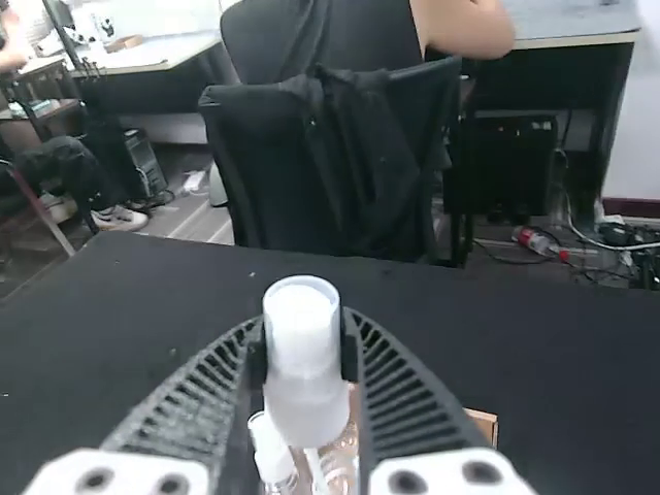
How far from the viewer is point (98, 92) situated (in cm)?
236.0

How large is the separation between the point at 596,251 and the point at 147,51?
223.0 cm

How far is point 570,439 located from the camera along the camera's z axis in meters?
0.398

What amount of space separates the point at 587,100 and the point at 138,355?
1.589m

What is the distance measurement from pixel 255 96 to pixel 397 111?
0.785 feet

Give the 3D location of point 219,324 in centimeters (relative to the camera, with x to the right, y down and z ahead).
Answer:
(-13.4, 10.5, 59.9)

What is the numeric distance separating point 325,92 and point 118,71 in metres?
1.852

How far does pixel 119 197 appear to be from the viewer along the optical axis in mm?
2348

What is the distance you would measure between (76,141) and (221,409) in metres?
2.332

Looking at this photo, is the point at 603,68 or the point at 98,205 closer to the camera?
the point at 603,68

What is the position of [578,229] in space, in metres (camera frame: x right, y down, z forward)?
(0.920, -0.047, 1.702)

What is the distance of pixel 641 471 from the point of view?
14.29 inches

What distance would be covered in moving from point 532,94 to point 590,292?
125.1 cm

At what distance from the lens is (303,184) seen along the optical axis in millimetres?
868

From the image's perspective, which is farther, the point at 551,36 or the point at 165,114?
the point at 165,114

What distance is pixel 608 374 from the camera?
44.1 centimetres

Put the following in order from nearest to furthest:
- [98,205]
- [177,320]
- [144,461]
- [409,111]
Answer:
[144,461] → [177,320] → [409,111] → [98,205]

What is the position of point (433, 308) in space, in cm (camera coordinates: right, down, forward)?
(13.0, 7.8, 55.2)

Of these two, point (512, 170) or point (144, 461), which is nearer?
point (144, 461)

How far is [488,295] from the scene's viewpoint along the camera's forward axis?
1.809 ft

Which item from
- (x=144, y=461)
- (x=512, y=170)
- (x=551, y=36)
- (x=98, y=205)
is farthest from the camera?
(x=98, y=205)

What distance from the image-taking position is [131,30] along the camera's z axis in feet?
8.448

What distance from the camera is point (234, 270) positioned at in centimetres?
68.3
